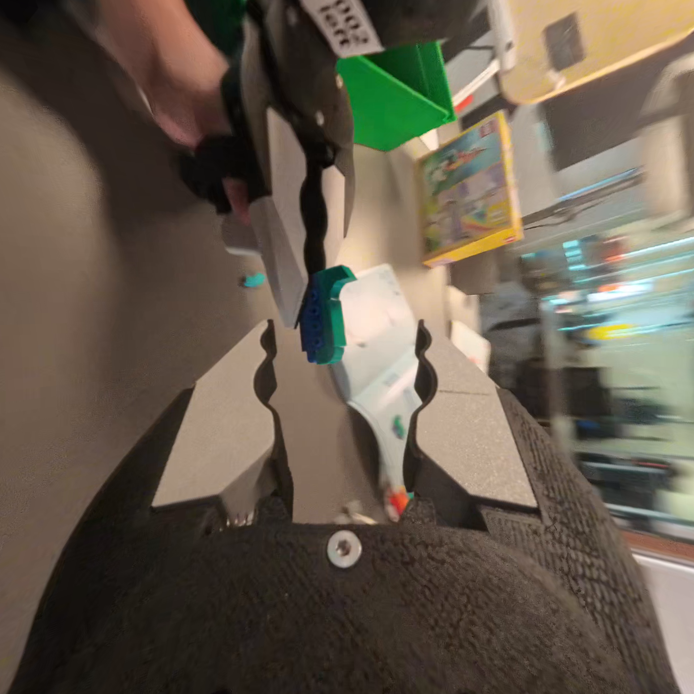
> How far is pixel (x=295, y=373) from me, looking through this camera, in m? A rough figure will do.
0.27 m
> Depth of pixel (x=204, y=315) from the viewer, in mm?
212 mm
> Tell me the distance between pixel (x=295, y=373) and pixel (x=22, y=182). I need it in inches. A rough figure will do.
8 in
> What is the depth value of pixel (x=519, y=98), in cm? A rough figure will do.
44 cm
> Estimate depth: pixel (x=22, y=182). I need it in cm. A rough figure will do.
15 cm
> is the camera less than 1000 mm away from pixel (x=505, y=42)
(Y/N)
Y
